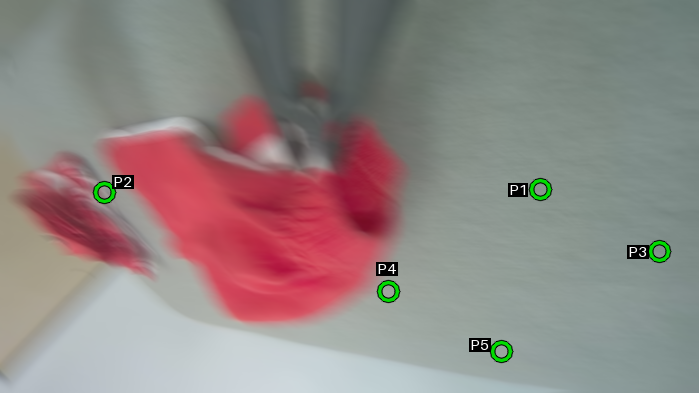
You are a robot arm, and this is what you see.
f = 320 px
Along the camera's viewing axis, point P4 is 0.287 m out.
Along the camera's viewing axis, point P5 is 0.300 m out.
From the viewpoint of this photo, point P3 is 0.178 m away.
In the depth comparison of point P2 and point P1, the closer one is point P1.
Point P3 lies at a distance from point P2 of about 0.498 m.
